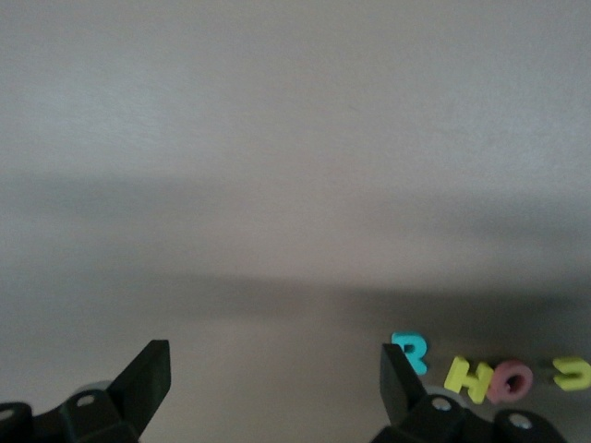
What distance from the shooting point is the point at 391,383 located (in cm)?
13.1

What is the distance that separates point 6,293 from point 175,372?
15.6cm

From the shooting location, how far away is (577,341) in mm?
277

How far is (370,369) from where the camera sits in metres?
0.290

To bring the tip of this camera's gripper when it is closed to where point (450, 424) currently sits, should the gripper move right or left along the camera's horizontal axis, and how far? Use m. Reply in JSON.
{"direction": "right", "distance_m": 0.051}

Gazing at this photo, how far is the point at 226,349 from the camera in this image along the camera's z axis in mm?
295

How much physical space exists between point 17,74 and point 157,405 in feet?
0.894

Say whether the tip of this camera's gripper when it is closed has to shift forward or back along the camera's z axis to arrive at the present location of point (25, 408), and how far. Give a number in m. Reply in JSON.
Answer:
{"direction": "back", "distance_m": 0.066}

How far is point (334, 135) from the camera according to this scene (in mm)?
261

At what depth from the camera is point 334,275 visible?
27.9cm

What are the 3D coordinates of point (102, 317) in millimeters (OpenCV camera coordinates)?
(-163, 77, 297)

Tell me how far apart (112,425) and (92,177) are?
0.236 m

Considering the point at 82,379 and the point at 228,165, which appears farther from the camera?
the point at 82,379

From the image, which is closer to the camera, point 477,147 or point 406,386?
point 406,386

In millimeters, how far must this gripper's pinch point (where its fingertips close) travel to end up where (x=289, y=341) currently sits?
130

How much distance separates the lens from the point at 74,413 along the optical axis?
0.098 meters

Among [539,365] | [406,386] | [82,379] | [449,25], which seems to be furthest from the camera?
[82,379]

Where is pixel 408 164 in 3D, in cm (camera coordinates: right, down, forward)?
(8.1, -4.4, 26.1)

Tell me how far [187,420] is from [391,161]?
276mm

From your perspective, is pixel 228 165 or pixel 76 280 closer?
pixel 228 165

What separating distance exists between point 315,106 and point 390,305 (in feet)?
0.532

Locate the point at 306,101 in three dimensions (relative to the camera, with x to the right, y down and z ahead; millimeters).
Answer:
(6, -90, 258)

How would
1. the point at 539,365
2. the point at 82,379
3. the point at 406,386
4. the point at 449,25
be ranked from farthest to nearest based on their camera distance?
the point at 82,379 > the point at 539,365 > the point at 449,25 > the point at 406,386

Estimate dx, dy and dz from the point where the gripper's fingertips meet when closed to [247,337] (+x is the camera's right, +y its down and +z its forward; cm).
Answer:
(-3.1, 2.9, 12.8)

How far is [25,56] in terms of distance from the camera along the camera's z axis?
26.4 centimetres

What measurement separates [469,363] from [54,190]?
0.358m

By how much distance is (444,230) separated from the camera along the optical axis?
0.268 metres
